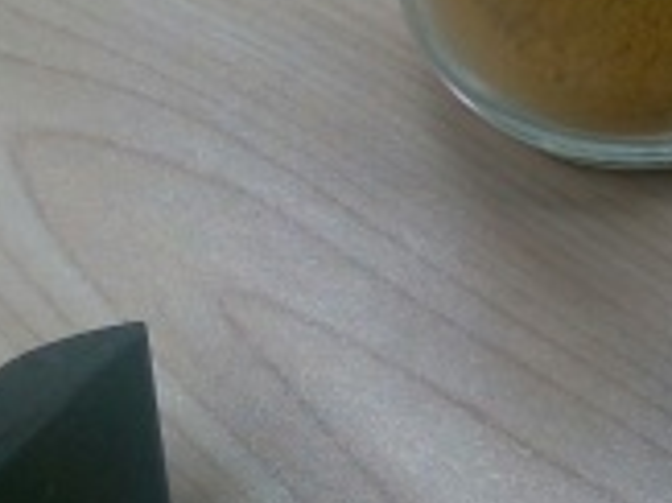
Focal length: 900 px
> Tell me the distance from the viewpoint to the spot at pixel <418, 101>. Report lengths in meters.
0.109
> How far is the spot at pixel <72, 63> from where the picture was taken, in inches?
4.7
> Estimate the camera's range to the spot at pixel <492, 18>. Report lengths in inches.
3.3
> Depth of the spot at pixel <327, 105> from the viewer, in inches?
4.3
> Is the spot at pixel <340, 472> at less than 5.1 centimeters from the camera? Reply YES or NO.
NO
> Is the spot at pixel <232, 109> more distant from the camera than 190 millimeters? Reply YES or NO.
NO
